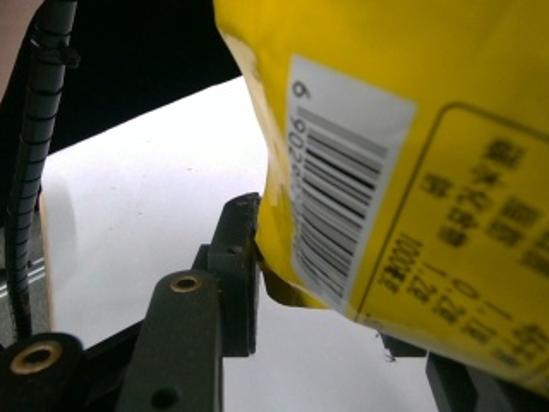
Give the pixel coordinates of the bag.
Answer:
(446, 187)

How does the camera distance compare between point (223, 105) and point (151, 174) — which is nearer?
point (151, 174)

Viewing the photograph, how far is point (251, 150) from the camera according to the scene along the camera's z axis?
1.004 ft

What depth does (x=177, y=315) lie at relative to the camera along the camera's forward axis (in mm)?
64

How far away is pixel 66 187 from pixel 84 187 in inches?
0.75

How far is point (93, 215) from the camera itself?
0.29 meters

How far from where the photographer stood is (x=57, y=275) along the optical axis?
25.9 cm

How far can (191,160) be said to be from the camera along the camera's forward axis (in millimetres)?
312

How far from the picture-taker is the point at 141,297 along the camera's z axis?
0.23 m

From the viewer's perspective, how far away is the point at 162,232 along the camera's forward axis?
10.45 inches

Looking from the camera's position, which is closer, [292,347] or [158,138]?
[292,347]

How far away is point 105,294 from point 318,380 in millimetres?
145

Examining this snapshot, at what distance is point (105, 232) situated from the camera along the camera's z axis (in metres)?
0.28

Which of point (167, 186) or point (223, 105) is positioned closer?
point (167, 186)

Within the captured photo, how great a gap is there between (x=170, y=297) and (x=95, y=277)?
211 millimetres

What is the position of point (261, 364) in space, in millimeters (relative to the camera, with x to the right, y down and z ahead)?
(-7, 82, 192)

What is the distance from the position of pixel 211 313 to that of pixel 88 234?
0.817 ft

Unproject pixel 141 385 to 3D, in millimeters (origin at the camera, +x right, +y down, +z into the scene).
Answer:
(-18, 24, 51)
